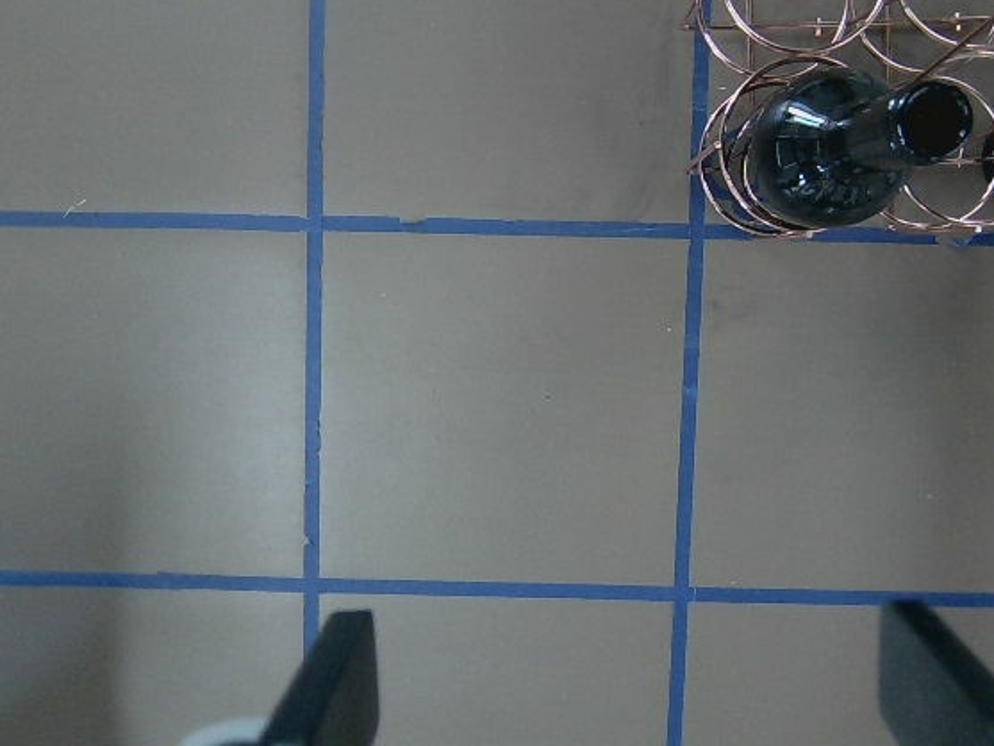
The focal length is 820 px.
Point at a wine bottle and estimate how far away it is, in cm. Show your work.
Position in the image: (832, 147)
Edges: (803, 77), (897, 192)
Apparent span = sqrt((897 - 803)^2 + (192 - 77)^2) = 149 px
Real span ≈ 6.5 cm
Distance from the camera = focal length * real span / apparent span = 820 * 6.5 / 149 = 35.8 cm
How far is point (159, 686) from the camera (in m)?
0.551
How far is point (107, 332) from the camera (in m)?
0.533
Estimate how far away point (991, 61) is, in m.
0.519
